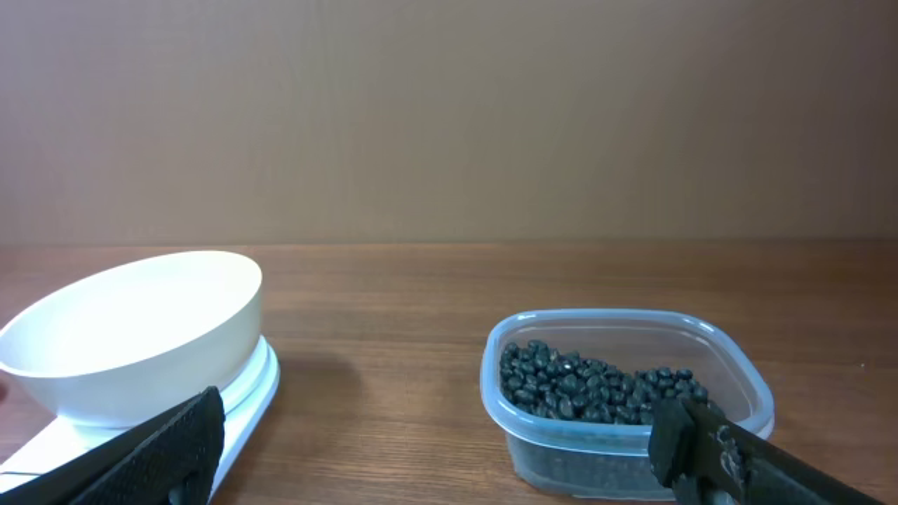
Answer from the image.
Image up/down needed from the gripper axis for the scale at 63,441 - down
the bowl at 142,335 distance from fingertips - 36.9 cm
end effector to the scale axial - 15.8 cm
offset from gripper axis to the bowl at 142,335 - left: 24.8 cm and down: 14.4 cm
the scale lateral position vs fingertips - left: 26.7 cm
